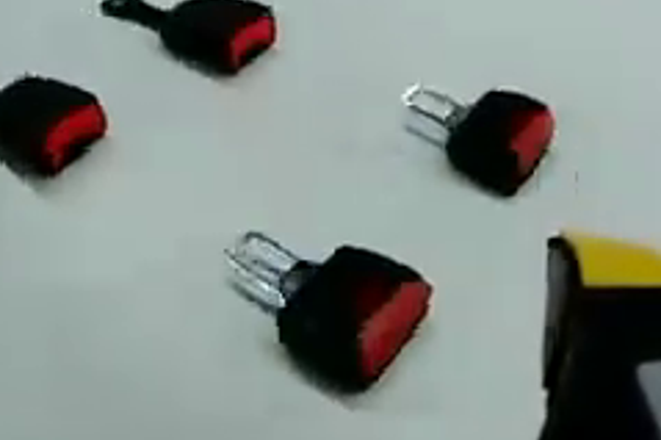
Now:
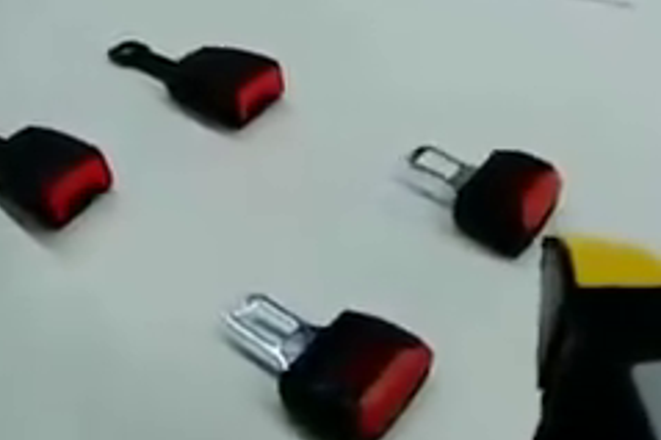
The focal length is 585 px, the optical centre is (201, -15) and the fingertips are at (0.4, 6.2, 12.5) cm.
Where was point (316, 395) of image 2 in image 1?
[311, 333]
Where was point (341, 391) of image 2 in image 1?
[338, 328]
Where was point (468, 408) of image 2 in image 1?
[468, 343]
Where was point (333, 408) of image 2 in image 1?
[331, 345]
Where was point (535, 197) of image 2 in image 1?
[529, 137]
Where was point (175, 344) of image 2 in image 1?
[171, 285]
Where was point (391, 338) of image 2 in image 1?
[389, 274]
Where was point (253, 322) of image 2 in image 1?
[249, 261]
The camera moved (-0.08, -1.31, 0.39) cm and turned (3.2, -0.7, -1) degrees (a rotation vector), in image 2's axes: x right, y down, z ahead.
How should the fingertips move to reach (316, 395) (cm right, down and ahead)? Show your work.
In image 1: (311, 333)
Lens distortion: too large to triangulate
Depth ≈ 17.4 cm
Right of the camera ≈ 4.2 cm
Down from the camera ≈ 15.2 cm
Offset = (right, down, depth) - fingertips = (4.2, 15.2, 17.4) - (0.4, 6.2, 12.5) = (3.8, 9.0, 4.9) cm
If I closed now, would that point be between the fingertips? no
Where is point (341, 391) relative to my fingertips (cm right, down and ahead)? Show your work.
In image 1: (338, 328)
Lens distortion: too large to triangulate
Depth ≈ 17.0 cm
Right of the camera ≈ 5.1 cm
Down from the camera ≈ 14.7 cm
Offset = (right, down, depth) - fingertips = (5.1, 14.7, 17.0) - (0.4, 6.2, 12.5) = (4.7, 8.5, 4.5) cm
If I closed now, would that point be between the fingertips? no
